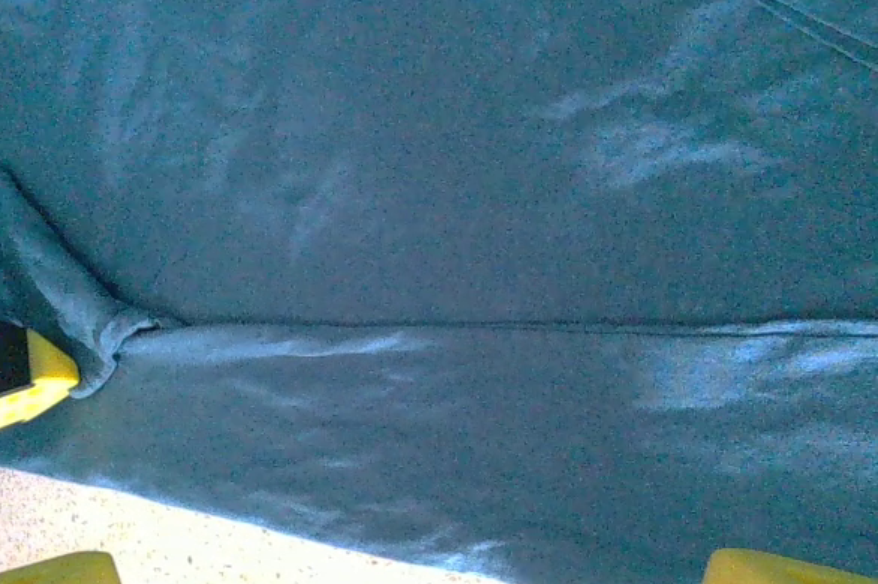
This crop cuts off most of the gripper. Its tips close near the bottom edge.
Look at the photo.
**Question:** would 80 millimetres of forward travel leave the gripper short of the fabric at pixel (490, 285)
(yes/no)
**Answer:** Yes.

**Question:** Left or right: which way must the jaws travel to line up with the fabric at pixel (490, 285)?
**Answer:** Right.

